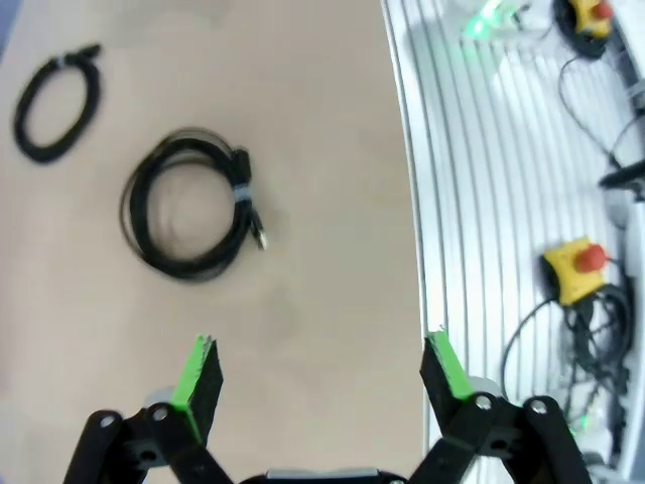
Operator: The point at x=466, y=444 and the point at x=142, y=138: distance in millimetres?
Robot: 397 millimetres
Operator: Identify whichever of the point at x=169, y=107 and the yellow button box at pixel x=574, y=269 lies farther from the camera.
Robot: the yellow button box at pixel x=574, y=269
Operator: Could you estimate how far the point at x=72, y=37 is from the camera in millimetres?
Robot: 368 millimetres
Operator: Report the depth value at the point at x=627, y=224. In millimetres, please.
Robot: 483 millimetres
